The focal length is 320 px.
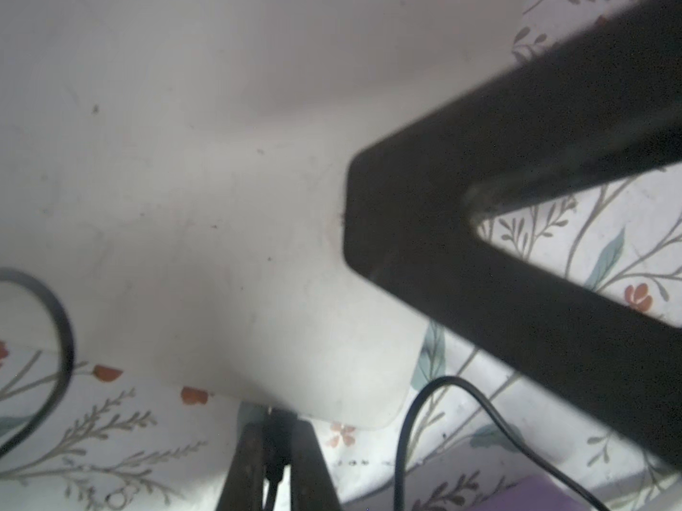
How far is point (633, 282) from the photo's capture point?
0.419ft

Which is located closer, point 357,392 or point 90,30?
point 90,30

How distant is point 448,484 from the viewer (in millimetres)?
108

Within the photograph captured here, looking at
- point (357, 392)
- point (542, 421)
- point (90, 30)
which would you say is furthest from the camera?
point (542, 421)

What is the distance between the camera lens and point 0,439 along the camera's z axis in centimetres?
6.6

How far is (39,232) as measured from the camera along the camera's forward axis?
66 mm

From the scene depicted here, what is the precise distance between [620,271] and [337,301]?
0.100 metres

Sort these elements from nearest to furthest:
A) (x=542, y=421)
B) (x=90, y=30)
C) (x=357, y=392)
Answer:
(x=90, y=30)
(x=357, y=392)
(x=542, y=421)

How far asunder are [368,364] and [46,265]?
8.8 centimetres

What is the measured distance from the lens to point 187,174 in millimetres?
76

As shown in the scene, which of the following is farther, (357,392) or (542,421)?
(542,421)

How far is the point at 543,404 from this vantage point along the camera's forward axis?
117 millimetres

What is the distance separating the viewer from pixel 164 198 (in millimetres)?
75

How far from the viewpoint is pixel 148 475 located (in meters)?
0.078

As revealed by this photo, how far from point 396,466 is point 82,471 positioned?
0.088 m

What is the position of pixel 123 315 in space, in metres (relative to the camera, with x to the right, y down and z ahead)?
(-0.055, 0.014, 0.073)

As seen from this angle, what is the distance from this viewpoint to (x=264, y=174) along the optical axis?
3.24 inches

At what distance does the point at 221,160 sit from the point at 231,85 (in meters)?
0.018

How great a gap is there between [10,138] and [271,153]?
61mm

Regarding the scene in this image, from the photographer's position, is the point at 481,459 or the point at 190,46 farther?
the point at 481,459

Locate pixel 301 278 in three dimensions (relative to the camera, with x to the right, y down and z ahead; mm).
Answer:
(-11, 6, 87)

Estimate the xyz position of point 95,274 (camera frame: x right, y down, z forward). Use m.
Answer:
(-0.061, 0.004, 0.071)
